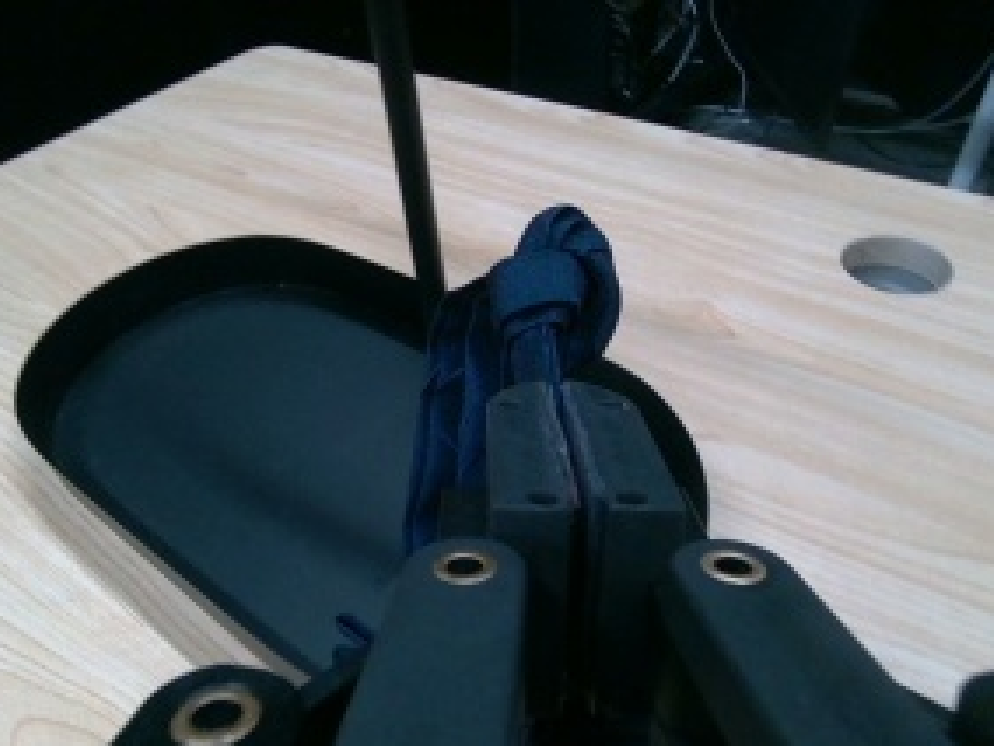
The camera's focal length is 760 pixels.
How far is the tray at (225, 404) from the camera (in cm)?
31.5
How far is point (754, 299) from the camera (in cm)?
35.2
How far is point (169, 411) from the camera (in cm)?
32.9
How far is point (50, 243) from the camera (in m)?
0.445
